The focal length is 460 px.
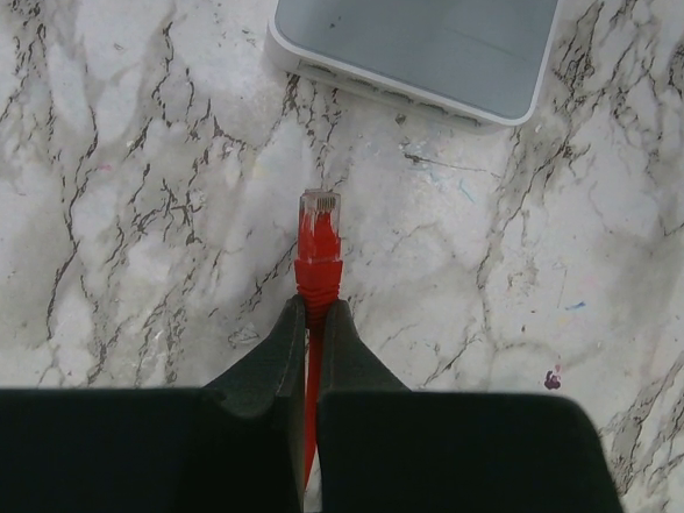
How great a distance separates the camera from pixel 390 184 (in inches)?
7.35

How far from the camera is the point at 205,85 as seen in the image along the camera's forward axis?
0.169m

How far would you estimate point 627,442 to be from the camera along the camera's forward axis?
0.731 feet

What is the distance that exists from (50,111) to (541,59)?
18.1 cm

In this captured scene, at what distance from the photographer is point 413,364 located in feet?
0.643

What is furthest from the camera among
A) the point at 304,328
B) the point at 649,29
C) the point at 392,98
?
the point at 649,29

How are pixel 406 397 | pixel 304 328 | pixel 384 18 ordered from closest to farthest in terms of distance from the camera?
pixel 406 397, pixel 304 328, pixel 384 18

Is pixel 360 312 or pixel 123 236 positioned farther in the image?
pixel 360 312

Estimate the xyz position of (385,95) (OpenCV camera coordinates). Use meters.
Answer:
(0.017, -0.063, 0.177)

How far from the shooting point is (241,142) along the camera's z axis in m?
0.173

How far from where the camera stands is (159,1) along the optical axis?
163mm

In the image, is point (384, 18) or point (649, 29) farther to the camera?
point (649, 29)

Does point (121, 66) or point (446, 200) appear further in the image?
point (446, 200)

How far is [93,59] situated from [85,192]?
0.047 meters

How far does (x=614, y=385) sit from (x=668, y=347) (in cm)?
3.4

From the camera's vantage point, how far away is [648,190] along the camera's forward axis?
212 millimetres

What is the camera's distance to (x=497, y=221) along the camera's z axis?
19.8 cm

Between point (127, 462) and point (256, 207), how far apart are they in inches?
5.92

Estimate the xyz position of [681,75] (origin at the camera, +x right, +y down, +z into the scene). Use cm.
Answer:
(15.8, -8.4, 20.9)

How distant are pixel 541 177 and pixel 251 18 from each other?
0.137 m

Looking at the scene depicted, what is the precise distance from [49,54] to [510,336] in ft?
0.699

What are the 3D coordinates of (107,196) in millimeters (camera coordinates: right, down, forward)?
(-86, -22, 166)

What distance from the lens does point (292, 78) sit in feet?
0.574
